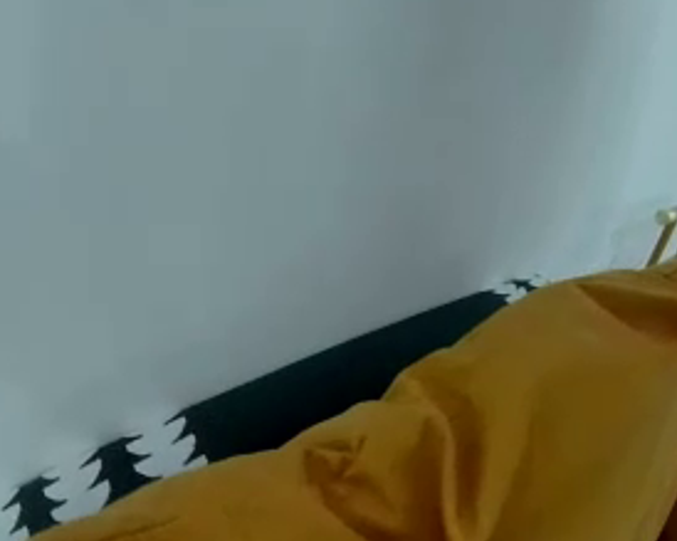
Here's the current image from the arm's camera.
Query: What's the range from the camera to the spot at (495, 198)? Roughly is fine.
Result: 39 centimetres
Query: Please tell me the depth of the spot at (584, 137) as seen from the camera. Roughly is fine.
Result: 43 centimetres
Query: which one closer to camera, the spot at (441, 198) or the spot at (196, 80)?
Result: The spot at (196, 80)
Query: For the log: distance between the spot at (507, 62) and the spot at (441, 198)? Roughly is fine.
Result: 14 centimetres
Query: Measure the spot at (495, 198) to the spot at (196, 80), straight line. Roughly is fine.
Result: 30 centimetres
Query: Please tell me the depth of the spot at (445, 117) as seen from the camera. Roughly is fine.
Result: 31 centimetres
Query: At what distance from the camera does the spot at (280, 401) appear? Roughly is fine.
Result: 31 centimetres
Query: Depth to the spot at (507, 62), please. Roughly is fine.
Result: 32 centimetres
